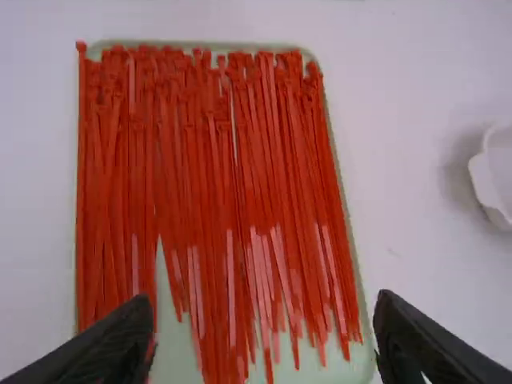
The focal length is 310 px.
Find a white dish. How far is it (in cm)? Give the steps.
Pixel: (492, 184)
Endpoints: (489, 128), (489, 219)
Span in pixels = 219 - 128 = 91 px
Real span: about 10.6 cm
Depth = focal length * real span / span in pixels = 310 * 10.6 / 91 = 36.1 cm
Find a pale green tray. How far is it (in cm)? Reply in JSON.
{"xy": [352, 364], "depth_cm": 29.8}
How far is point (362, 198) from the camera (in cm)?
35.0
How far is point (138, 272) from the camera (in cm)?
28.1
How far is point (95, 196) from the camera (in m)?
0.288
